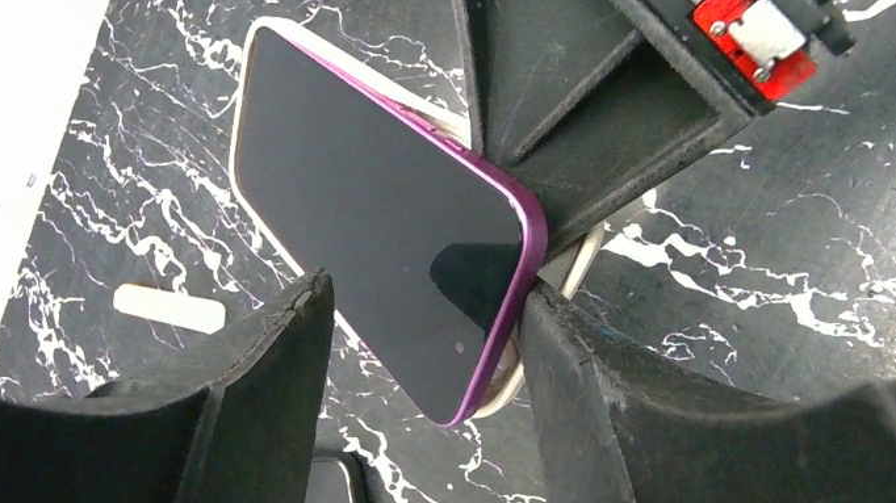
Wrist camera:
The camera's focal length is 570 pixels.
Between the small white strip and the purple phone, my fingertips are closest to the purple phone.
